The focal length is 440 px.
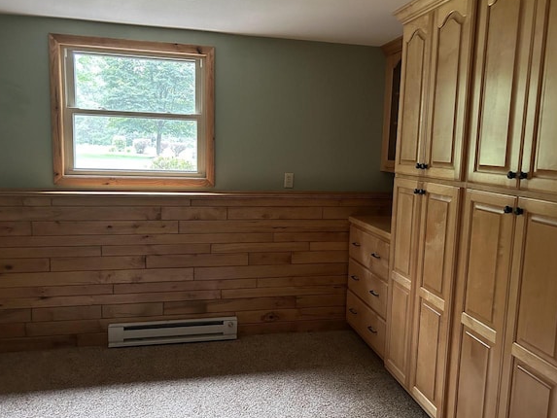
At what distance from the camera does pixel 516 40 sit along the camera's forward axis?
1604 millimetres

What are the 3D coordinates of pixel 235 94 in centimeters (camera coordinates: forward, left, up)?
(313, 30, 82)

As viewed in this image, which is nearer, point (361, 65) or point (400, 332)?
point (400, 332)

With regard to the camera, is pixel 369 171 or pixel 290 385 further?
pixel 369 171

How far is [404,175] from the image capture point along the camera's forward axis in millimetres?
2434

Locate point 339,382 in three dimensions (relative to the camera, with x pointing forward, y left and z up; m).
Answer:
(2.65, -0.37, -1.04)

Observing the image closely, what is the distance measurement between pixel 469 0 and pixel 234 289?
231 centimetres

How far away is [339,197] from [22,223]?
216 cm

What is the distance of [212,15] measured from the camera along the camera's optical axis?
2647 mm

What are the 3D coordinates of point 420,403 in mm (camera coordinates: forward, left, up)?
(2301, -743, -1020)

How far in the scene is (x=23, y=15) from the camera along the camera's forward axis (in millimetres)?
2779

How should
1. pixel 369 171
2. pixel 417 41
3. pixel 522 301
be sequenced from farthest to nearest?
1. pixel 369 171
2. pixel 417 41
3. pixel 522 301

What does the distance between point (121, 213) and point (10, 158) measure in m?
0.79

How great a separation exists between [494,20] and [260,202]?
189 cm

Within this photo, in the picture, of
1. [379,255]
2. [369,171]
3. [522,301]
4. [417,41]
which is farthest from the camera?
[369,171]

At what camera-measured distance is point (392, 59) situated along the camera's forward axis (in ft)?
10.6

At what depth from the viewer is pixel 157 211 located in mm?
3032

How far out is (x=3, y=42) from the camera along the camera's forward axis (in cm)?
280

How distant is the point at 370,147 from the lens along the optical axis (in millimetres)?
3399

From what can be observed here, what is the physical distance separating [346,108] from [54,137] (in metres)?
2.05

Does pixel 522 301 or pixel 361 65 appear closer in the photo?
pixel 522 301

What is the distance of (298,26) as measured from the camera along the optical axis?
9.34ft

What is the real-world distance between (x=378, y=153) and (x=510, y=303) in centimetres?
194
